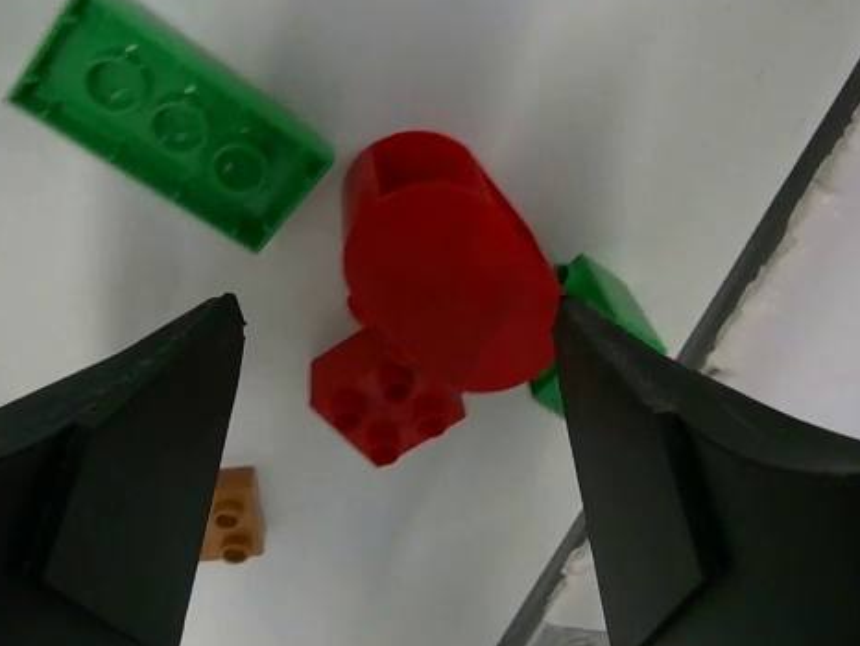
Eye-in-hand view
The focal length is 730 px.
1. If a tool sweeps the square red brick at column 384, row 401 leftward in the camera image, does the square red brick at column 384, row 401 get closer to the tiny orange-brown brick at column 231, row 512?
yes
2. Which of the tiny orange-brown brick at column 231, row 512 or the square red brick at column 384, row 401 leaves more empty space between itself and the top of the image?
the tiny orange-brown brick
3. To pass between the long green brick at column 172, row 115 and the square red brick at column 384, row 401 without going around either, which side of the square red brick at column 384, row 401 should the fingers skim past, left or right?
left
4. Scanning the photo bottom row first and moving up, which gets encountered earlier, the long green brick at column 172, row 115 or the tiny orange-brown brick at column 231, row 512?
the tiny orange-brown brick
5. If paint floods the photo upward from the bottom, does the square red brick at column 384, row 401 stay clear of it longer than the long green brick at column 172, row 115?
no
